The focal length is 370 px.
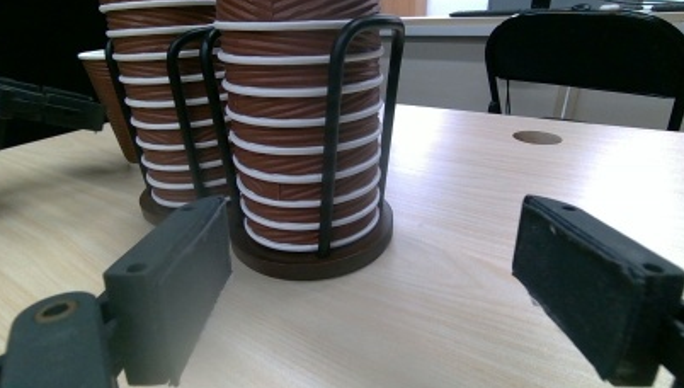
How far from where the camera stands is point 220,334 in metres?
0.175

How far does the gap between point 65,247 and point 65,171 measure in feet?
0.556

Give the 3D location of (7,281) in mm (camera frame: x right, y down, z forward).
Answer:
(-198, 52, 217)

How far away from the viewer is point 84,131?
49.5cm

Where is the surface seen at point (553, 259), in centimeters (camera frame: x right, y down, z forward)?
(4.9, 1.5, 8.5)

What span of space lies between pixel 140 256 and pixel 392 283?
0.500 feet

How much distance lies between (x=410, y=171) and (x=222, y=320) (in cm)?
21.5

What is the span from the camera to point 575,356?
15.7cm

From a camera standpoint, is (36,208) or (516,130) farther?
(516,130)

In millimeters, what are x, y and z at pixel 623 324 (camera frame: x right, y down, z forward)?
(51, 24, 67)

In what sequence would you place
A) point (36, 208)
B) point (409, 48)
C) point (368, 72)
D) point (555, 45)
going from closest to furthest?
point (368, 72) → point (36, 208) → point (555, 45) → point (409, 48)

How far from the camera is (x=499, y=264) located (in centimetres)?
21.4

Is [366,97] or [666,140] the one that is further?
[666,140]

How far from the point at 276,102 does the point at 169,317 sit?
4.86 inches

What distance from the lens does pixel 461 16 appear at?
60.84 inches

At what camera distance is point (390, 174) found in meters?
0.333

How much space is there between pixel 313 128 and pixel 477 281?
120 millimetres

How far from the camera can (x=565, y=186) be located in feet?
0.984

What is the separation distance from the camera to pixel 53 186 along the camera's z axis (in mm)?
339

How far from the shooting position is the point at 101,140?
461mm

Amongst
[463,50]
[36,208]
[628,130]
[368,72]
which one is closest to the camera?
[368,72]

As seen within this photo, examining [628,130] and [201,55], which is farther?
[628,130]

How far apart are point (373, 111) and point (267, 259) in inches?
3.91
